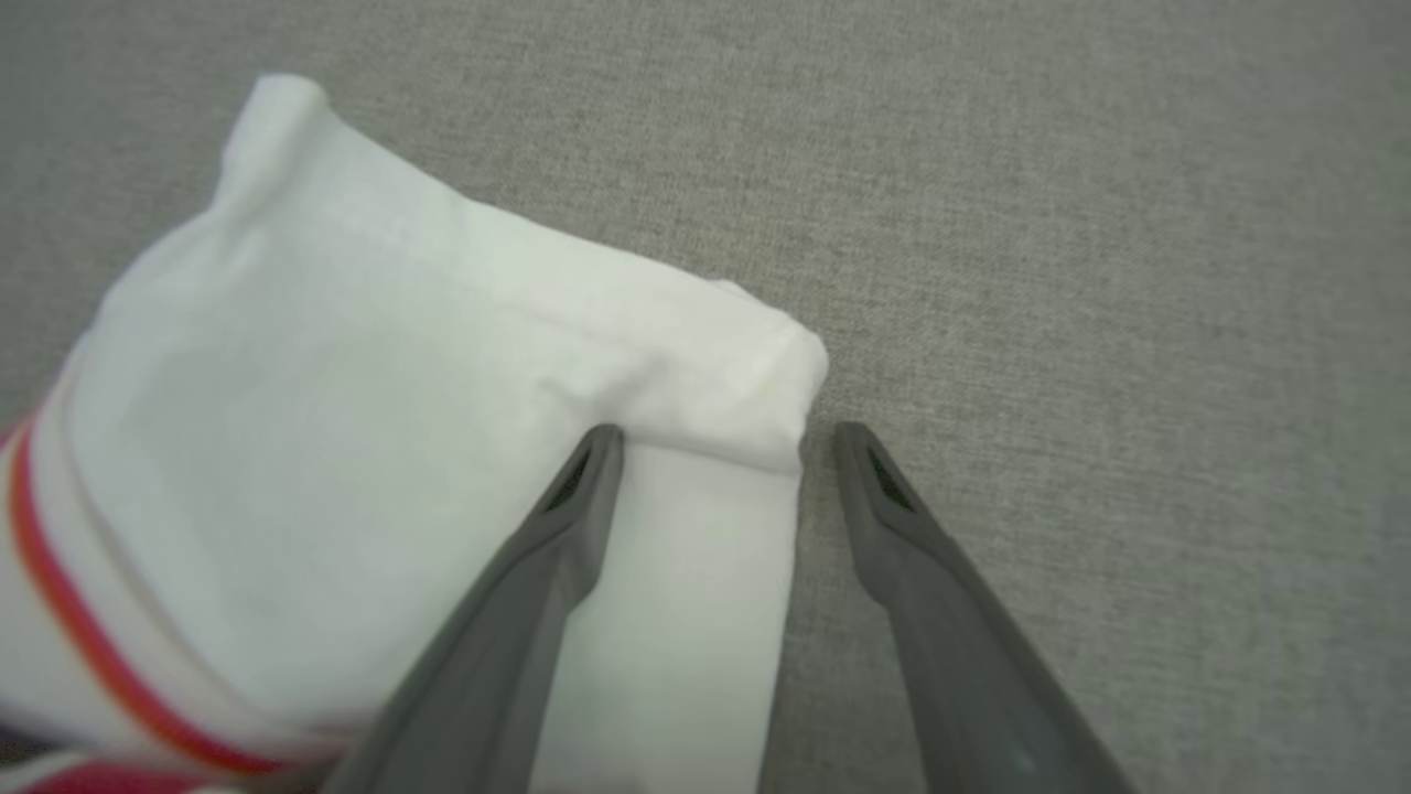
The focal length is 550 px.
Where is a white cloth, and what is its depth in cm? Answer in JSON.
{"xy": [365, 345], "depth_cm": 10.6}
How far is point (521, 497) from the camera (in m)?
0.099
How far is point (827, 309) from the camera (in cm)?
10.7
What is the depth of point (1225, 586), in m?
0.091
